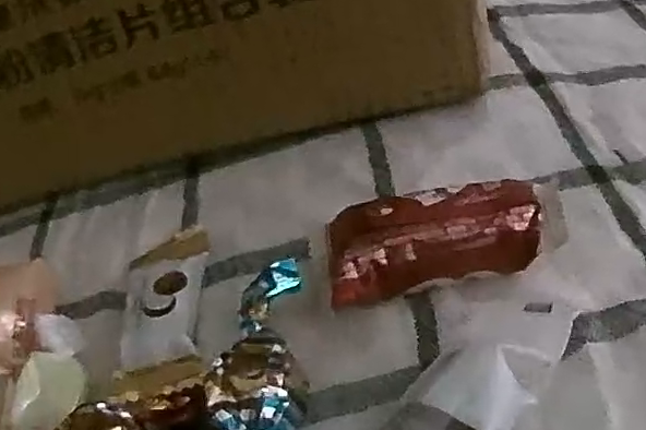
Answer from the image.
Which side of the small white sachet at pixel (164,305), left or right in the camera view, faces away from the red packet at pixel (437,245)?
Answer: left
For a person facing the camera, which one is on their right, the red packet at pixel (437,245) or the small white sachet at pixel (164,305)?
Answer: the small white sachet
